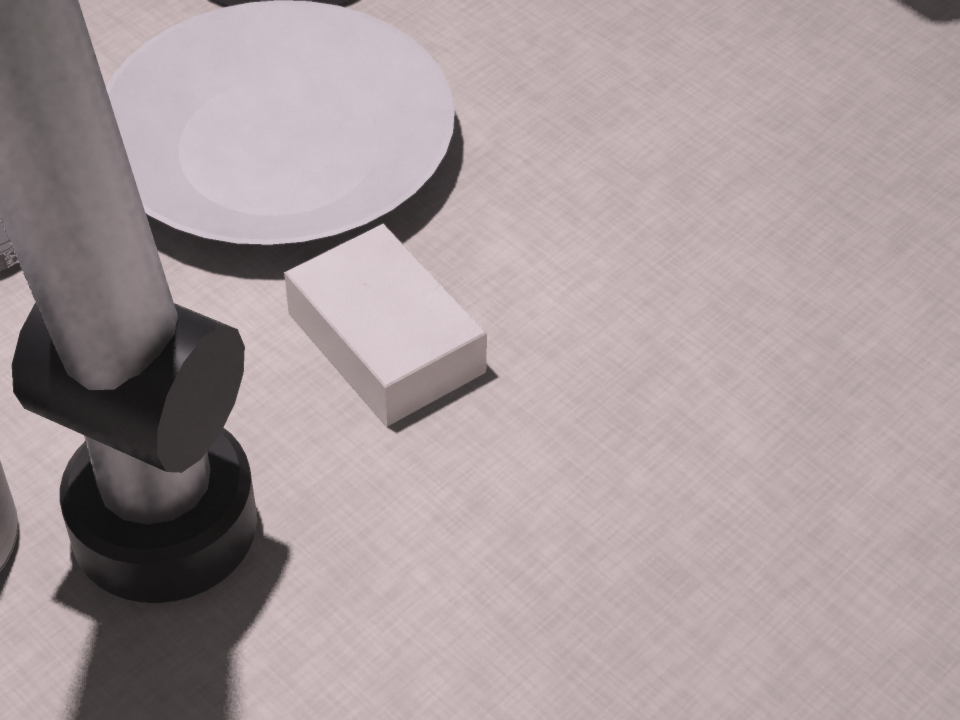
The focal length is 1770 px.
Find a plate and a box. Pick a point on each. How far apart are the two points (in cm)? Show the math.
Plate: at (280, 121), depth: about 85.6 cm
Box: at (386, 323), depth: about 74.3 cm
Difference in the image plane: about 11.5 cm
Depth difference = 85.6 - 74.3 = 11.3 cm
Distance = sqrt(difference in the image plane^2 + depth difference^2) = sqrt(11.5^2 + 11.3^2) = 16.1 cm
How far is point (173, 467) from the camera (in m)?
0.620
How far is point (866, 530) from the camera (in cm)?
71.1
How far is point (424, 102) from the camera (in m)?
0.846
